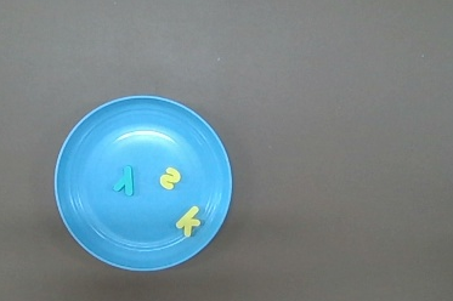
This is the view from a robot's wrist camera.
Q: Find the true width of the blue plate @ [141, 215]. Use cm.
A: Around 19.7 cm, I'd say.
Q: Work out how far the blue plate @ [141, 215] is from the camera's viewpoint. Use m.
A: Approximately 0.549 m.
